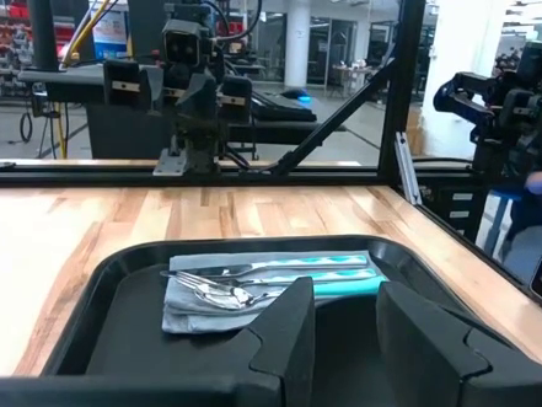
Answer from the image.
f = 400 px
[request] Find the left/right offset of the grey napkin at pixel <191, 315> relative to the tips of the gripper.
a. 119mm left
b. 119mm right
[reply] a. 119mm left
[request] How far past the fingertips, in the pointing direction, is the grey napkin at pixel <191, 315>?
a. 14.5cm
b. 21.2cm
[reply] b. 21.2cm
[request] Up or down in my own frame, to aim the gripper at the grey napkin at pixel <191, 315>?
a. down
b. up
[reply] a. down
